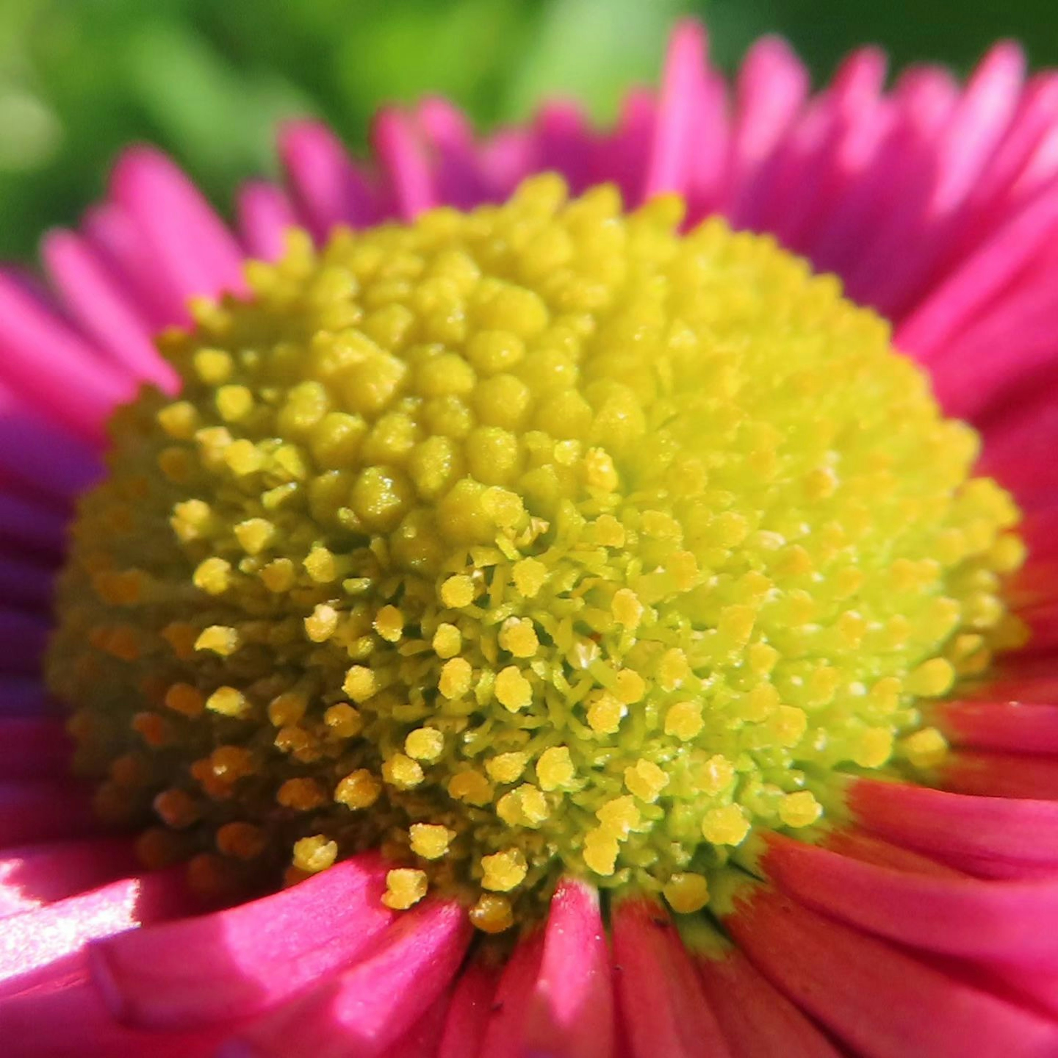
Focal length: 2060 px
The distance from the flower center dome near (522, 562) to the spot at pixel (1012, 271) is 1 centimetre.
The distance from the magenta petal near (244, 951) to the spot at pixel (207, 357) is 1 centimetre.
The distance from the spot at pixel (331, 728) to the spot at pixel (49, 477) is 1 centimetre.
In this image, the depth of the flower center dome near (522, 562) is roughly 3 centimetres.
From where the picture was taken, the spot at pixel (331, 728) is about 3 centimetres away.
